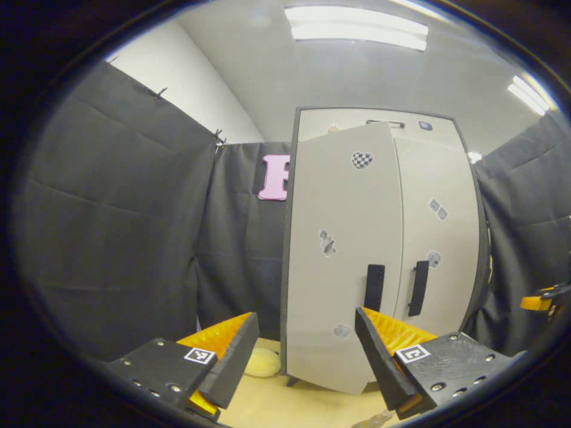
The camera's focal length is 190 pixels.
the cabinet seen at [377, 249] depth from viewpoint ... 27.4 centimetres
farther target (the point at [154, 131], the point at [351, 227]) ... the point at [154, 131]
spatial distance the cabinet seen at [377, 249] to the point at [154, 131] ... 105.3 centimetres
range offset the point at [264, 195] behind the point at [313, 164] ... 63.0 centimetres
